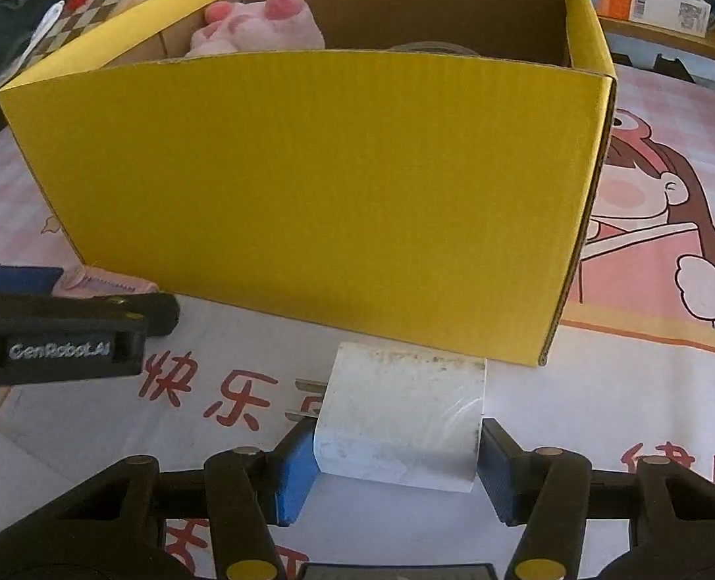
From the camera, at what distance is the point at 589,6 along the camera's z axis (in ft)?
0.46

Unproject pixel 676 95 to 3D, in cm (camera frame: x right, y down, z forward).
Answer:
(27.4, -17.6, 33.9)

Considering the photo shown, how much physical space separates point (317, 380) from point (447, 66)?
0.12m

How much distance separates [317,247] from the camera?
0.548 ft

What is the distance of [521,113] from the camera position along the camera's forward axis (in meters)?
0.11

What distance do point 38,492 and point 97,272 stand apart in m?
0.11

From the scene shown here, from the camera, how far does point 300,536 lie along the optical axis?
0.15 metres

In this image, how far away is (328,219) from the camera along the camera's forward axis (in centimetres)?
15.5

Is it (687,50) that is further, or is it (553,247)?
(687,50)

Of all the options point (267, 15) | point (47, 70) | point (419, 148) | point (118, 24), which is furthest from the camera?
point (267, 15)

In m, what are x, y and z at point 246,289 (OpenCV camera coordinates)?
(-0.046, 0.000, 0.201)

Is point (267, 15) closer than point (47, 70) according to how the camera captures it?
No

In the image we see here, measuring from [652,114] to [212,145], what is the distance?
1.087 feet

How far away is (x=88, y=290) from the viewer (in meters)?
0.21

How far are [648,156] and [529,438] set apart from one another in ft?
0.73

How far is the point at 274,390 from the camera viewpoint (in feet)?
0.61

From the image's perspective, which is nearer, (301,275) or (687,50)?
(301,275)

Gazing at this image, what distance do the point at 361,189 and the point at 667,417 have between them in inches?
5.51

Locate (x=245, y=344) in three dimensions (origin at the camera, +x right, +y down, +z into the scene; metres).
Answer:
(-0.047, 0.023, 0.202)

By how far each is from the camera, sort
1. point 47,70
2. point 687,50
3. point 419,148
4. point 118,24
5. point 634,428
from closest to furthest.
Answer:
point 419,148, point 634,428, point 47,70, point 118,24, point 687,50

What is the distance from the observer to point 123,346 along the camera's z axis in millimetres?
141

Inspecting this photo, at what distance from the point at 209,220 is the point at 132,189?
37 mm

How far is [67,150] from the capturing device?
17.2 cm
